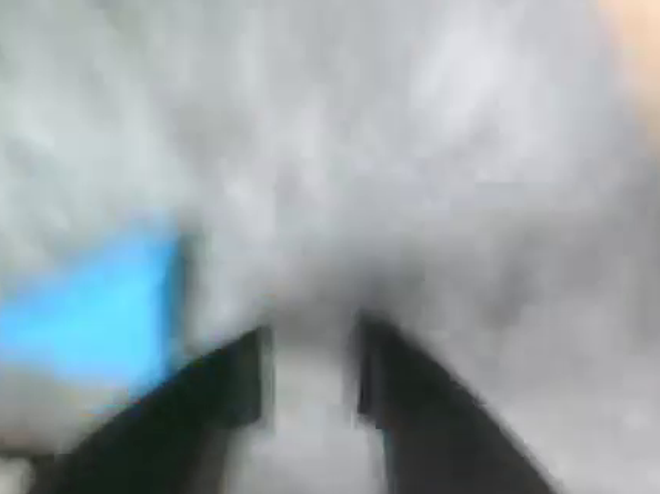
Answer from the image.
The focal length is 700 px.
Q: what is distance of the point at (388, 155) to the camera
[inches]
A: 4.0 inches.
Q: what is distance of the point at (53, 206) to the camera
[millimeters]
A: 112 millimeters.
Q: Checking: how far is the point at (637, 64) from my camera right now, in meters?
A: 0.088 meters.
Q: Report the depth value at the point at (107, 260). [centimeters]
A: 11.9 centimeters.
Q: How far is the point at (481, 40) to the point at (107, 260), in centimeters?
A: 7.1 centimeters.
